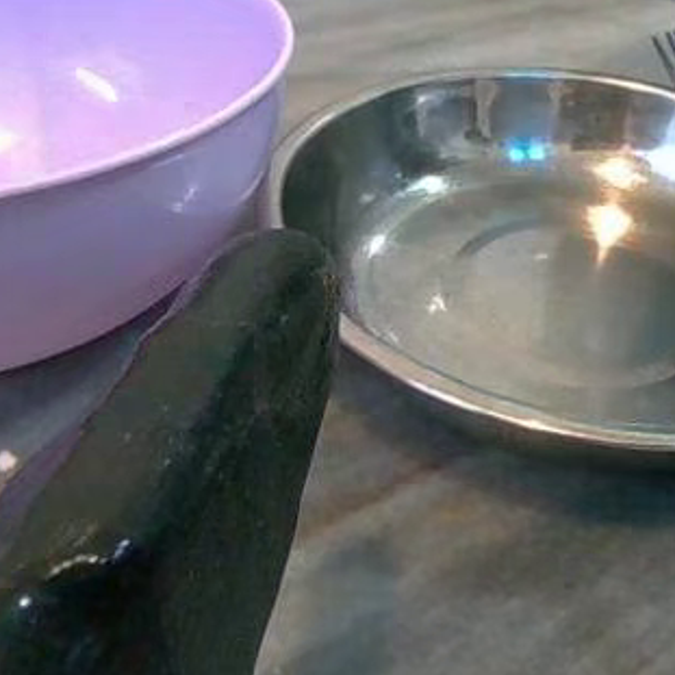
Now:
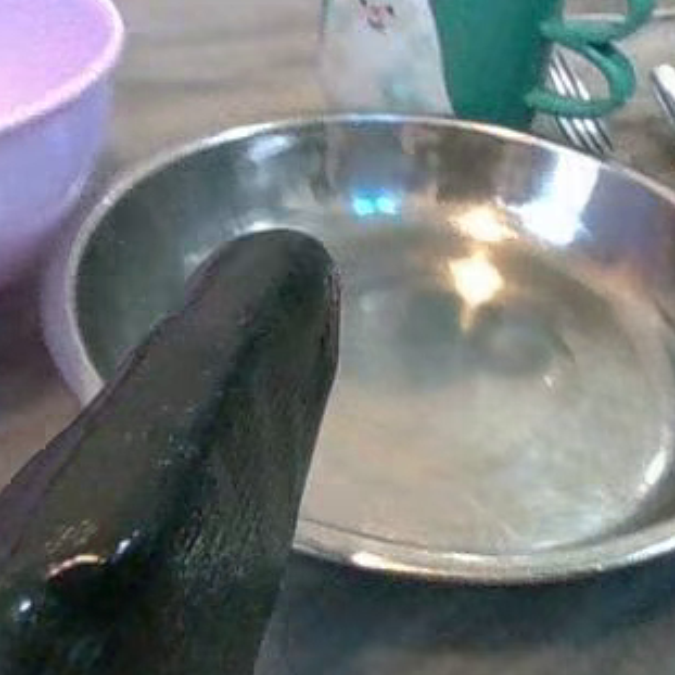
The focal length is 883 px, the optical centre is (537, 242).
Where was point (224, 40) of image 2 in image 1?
[337, 27]
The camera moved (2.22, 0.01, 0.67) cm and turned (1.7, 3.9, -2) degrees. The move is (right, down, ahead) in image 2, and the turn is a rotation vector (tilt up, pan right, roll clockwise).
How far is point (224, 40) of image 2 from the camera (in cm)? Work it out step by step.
Match in image 1: (337, 27)
Lens distortion: small
Corrected for the turn = (337, 27) rotated by (-1.7, -3.9, 2) degrees = (282, 43)
Shift in x = 282 - 224 = 58 px
Pixels from centre = 282 - 537 = -255 px
Depth = (focal length * move right - pixels from centre * move ahead) / shift = (883 * 2.22 - (-255) * 0.67) / 58 = (1960.26 - (-170.85)) / 58 = 2131.11 / 58 = 36.7 cm
